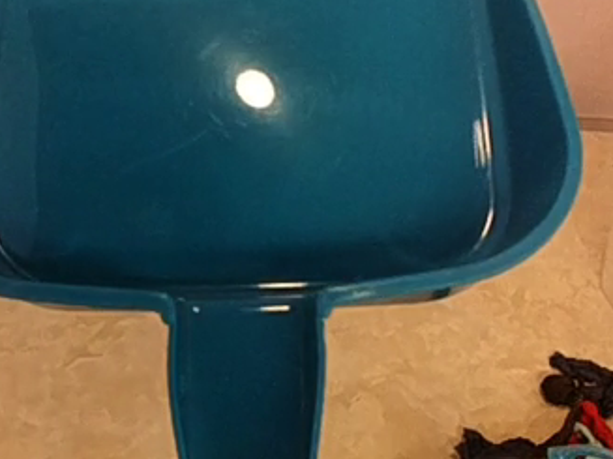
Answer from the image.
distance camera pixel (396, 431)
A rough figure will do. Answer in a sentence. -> Pixel (396, 431) sits about 440 mm away.
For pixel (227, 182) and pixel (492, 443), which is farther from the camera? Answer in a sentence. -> Pixel (492, 443) is the more distant one.
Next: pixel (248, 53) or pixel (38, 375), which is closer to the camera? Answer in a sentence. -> Pixel (248, 53) is the nearer one.
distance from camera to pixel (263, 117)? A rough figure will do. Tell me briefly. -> 123 mm or so.
